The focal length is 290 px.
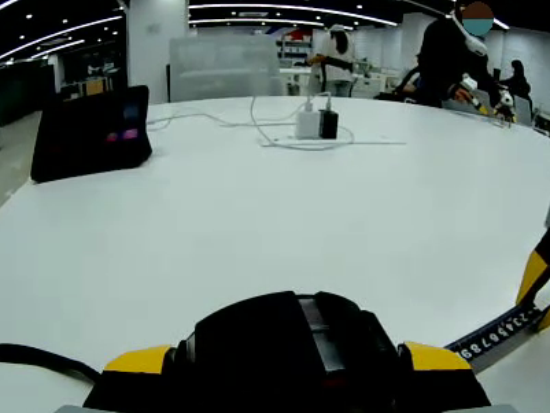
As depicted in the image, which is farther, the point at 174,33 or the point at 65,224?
the point at 174,33

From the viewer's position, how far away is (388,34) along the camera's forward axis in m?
5.36

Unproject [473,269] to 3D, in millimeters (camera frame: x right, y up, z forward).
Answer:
(189, -60, 225)

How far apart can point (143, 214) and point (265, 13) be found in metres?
6.60

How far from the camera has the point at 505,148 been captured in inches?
26.04

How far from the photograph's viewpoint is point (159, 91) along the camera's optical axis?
4.57 metres

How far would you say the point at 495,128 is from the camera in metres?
0.98

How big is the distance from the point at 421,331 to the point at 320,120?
44.1 centimetres

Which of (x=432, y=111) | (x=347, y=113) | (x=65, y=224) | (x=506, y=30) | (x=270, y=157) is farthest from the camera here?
(x=506, y=30)

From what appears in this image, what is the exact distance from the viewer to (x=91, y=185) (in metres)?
0.38

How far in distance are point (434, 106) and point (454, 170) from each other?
1.10 metres

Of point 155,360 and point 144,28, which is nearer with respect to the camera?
point 155,360

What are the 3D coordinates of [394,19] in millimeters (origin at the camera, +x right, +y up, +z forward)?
(2696, 4408, 5346)

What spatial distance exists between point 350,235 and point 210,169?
0.24 m

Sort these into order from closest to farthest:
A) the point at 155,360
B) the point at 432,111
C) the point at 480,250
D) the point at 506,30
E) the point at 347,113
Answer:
1. the point at 155,360
2. the point at 480,250
3. the point at 347,113
4. the point at 432,111
5. the point at 506,30

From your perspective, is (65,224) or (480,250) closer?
(480,250)

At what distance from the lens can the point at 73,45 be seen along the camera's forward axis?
417.4cm

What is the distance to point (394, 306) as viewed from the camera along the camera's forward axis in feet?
0.64

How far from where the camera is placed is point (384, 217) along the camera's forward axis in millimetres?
307

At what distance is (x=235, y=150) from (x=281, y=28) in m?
6.25

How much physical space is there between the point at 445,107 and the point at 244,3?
562.7 cm

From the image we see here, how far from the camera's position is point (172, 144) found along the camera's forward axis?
537 millimetres

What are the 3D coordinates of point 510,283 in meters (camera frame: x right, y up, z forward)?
(0.224, -0.072, 0.202)
